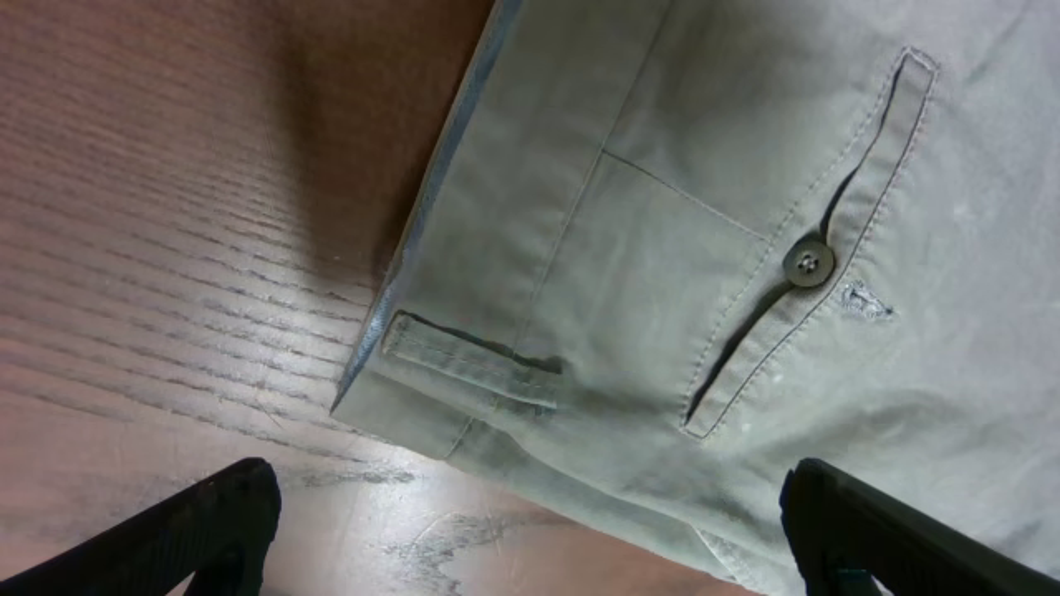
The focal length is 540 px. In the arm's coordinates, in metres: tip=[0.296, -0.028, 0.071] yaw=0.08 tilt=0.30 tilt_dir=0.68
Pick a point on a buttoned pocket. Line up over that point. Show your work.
Buttoned pocket: at (809, 264)
Going straight down, the gripper lands at: (485, 376)
Error right in the image ≈ 0.107 m
Error up in the image ≈ 0.022 m
Image right, in the arm's axes = (cos(yaw), sin(yaw)) = (cos(0.08), sin(0.08)) = (0.997, 0.080)
Image up, in the arm's axes = (-sin(yaw), cos(yaw)) = (-0.080, 0.997)
Move = error right × image right + error up × image up = 0.107 × (0.997, 0.080) + 0.022 × (-0.080, 0.997) = (0.105, 0.030) m
New position = tip + move = (0.296, -0.028) + (0.105, 0.030) = (0.401, 0.002) m
Distance to move = √(0.105² + 0.030²) = 0.109 m
Lined up before the move (within 0.02 m)? 0.109 ≥ 0.02, so no
